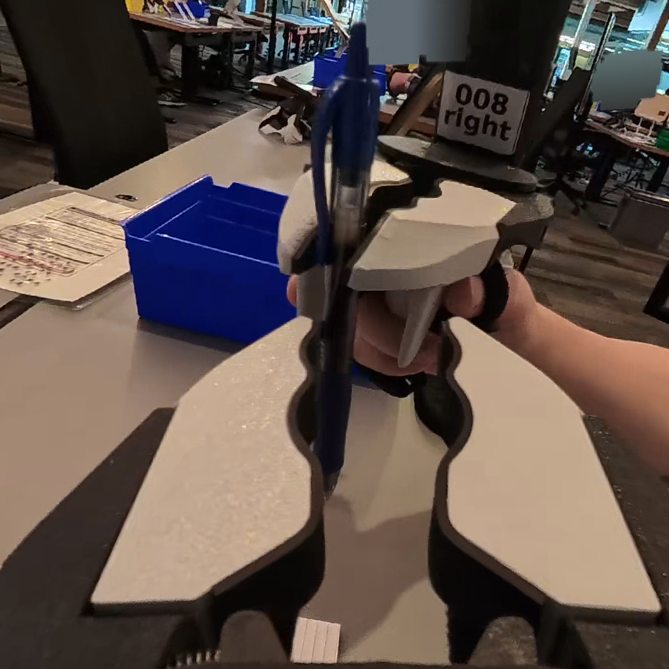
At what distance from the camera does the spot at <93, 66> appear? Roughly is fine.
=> About 1.22 meters
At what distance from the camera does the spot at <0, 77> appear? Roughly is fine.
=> About 4.33 meters
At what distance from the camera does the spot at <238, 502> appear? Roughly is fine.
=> About 0.08 meters
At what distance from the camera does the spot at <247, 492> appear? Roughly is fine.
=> About 0.08 meters
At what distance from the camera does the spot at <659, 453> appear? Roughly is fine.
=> About 0.34 meters
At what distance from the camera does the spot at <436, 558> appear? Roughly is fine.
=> About 0.07 meters
